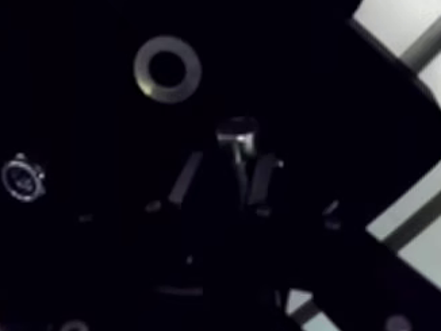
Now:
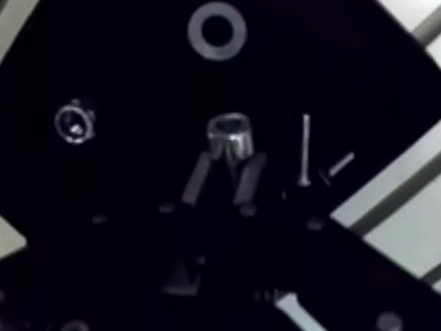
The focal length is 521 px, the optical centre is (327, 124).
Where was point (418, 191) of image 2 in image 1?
[416, 234]
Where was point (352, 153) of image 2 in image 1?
[337, 201]
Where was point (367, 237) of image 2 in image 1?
hidden
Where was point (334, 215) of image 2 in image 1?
hidden
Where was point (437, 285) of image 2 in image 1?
out of view
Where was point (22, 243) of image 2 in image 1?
out of view
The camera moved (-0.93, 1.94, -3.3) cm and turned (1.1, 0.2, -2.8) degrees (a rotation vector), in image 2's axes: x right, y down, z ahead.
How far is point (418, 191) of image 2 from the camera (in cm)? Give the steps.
In image 1: (416, 234)
Lens distortion: small
Corrected for the turn = (416, 234) rotated by (-1.1, -0.2, 2.8) degrees = (409, 249)
Shift in y = 249 − 191 = 58 px
Pixels from centre = 249 − 124 = 125 px
Depth = (focal length × move down − pixels from centre × move ahead) ÷ shift = (521 × 1.94 − 125 × (-3.3)) ÷ 58 = (1010.74 − (-412.5)) ÷ 58 = 1423.24 ÷ 58 = 24.5 cm
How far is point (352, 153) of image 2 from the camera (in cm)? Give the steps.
In image 1: (337, 201)
Lens distortion: small
Corrected for the turn = (337, 201) rotated by (-1.1, -0.2, 2.8) degrees = (331, 212)
Shift in y = 212 − 153 = 59 px
Pixels from centre = 212 − 124 = 88 px
Depth = (focal length × move down − pixels from centre × move ahead) ÷ shift = (521 × 1.94 − 88 × (-3.3)) ÷ 59 = (1010.74 − (-290.4)) ÷ 59 = 1301.14 ÷ 59 = 22.1 cm
